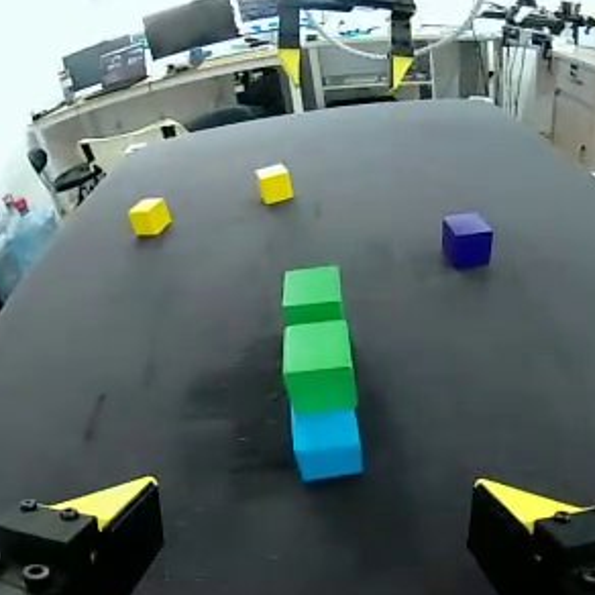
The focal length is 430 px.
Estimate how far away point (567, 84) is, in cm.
154.2
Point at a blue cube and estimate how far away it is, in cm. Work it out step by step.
Pixel: (327, 437)
Edge pixels: (293, 447), (360, 438)
Size in pixels = √((360 − 293)² + (447 − 438)²) = 68 px
Real size ≈ 3.0 cm
Depth = focal length × real size ÷ size in pixels = 430 × 3.0 ÷ 68 = 19.0 cm
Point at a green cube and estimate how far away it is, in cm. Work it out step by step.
Pixel: (318, 375)
Edge pixels: (313, 322), (322, 410)
Size in pixels = √((322 − 313)² + (410 − 322)²) = 88 px
Real size ≈ 4.1 cm
Depth = focal length × real size ÷ size in pixels = 430 × 4.1 ÷ 88 = 20.0 cm
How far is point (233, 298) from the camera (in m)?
0.327
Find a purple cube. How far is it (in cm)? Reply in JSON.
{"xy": [467, 237], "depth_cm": 29.7}
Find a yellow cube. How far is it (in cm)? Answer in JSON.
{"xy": [151, 217], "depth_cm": 41.6}
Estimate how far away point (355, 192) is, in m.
0.431
